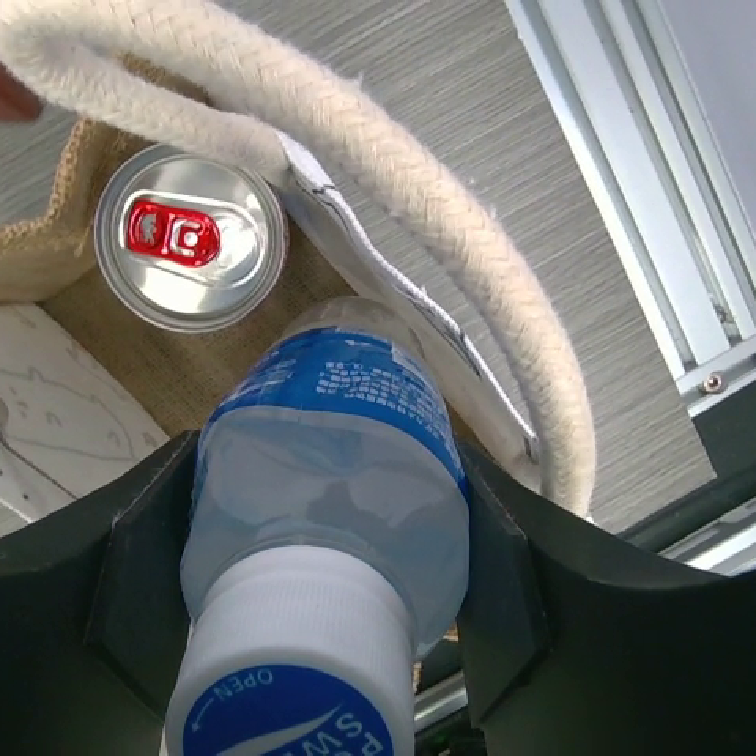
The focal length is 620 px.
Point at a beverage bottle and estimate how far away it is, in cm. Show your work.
Pixel: (326, 558)
Edge pixels: (192, 519), (466, 545)
Span in the image = √((466 - 192)² + (545 - 519)²) = 275 px
True span ≈ 4.0 cm
Depth = focal length × true span / span in the image = 620 × 4.0 / 275 = 9.0 cm
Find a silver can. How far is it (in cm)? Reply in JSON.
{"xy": [189, 229], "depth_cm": 16.6}
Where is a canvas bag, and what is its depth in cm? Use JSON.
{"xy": [49, 433], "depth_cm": 19.7}
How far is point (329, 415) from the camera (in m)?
0.102
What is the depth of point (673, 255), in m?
0.338
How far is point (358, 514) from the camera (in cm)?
9.4
